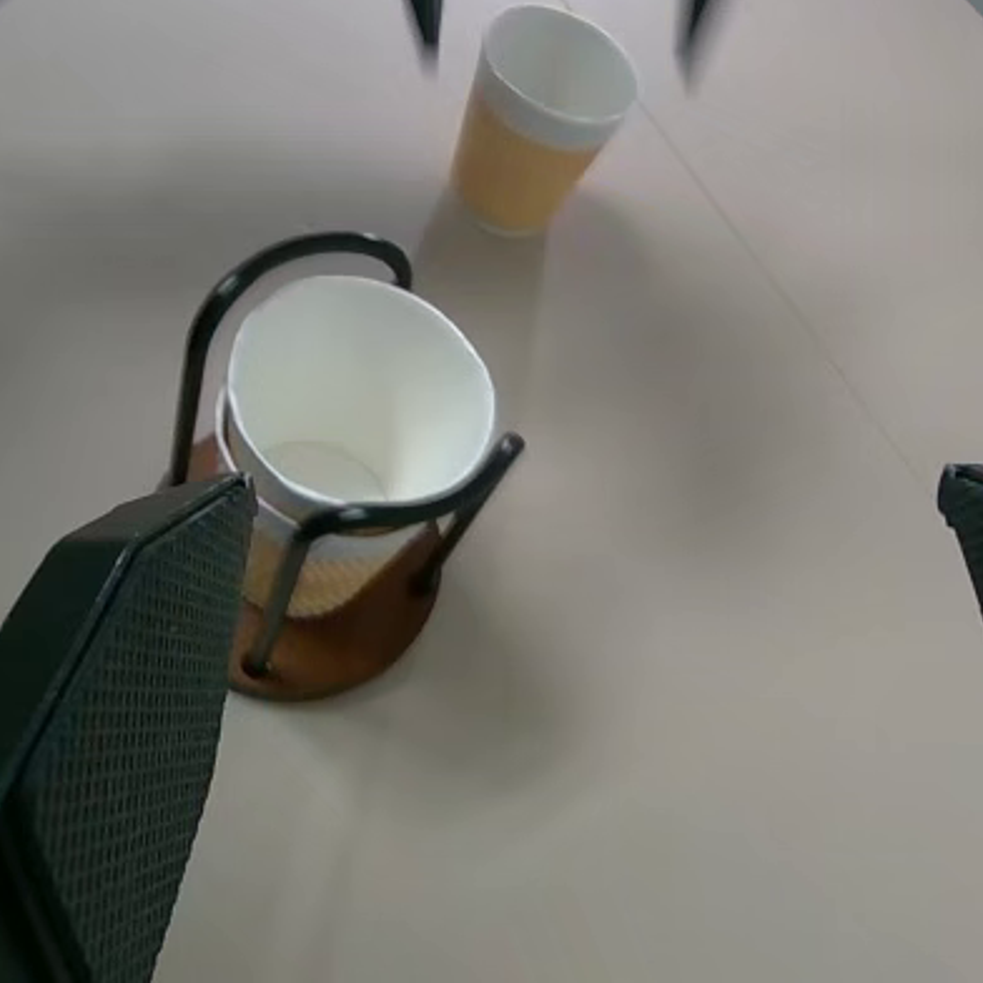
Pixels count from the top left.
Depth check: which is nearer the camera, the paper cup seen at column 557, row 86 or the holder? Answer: The holder.
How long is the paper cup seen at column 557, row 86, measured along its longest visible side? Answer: 0.098 m.
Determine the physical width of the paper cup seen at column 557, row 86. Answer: 0.061 m.
